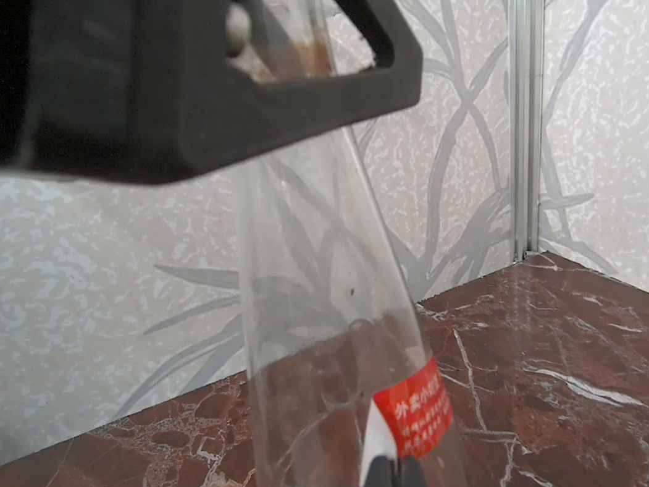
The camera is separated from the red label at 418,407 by 3.8 inches.
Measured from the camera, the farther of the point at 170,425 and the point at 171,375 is the point at 171,375.
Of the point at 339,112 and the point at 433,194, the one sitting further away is the point at 433,194.
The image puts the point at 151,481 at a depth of 14.3 inches.
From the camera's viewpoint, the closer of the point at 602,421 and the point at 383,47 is the point at 383,47.
